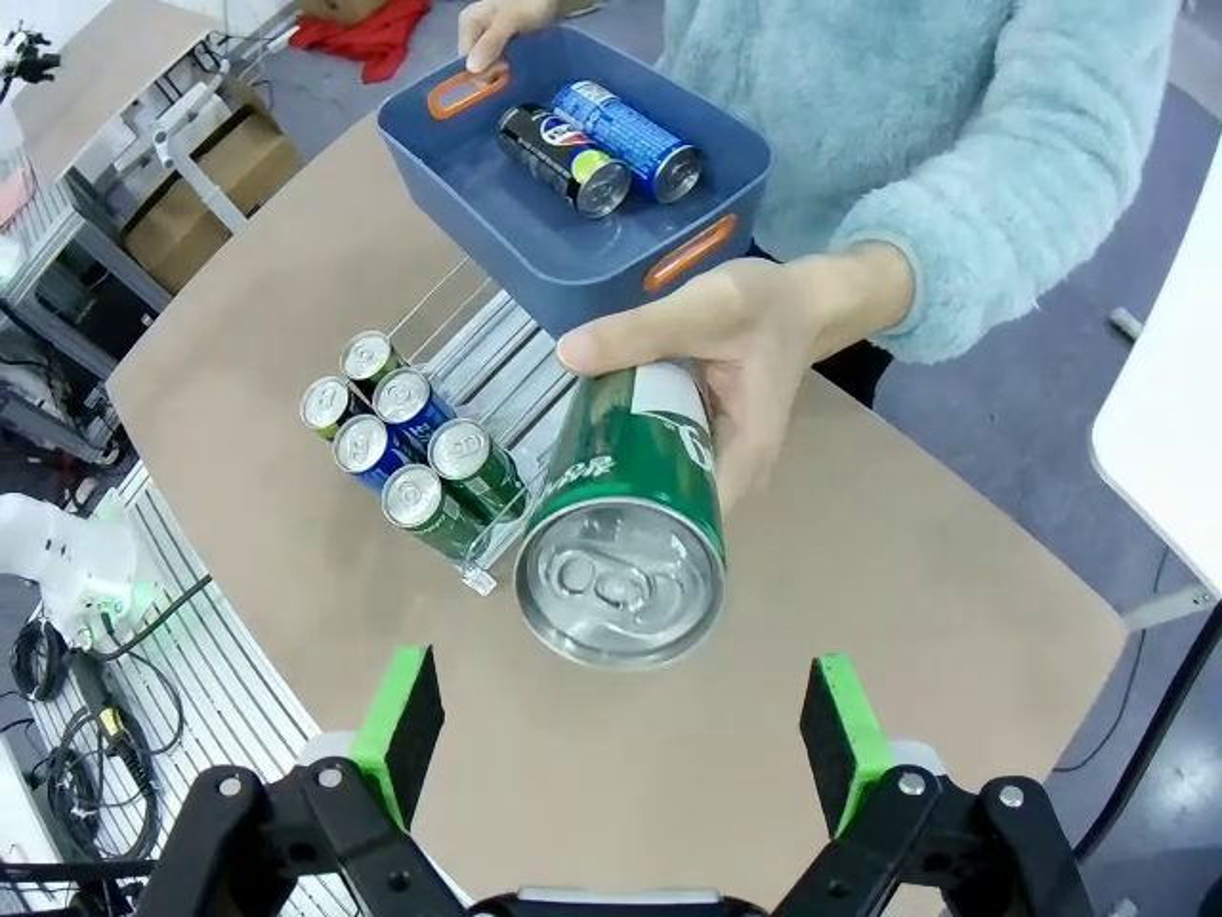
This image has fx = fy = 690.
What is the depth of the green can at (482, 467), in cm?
55.4
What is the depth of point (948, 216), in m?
0.32
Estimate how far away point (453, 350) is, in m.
0.72
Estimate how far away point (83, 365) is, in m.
1.71
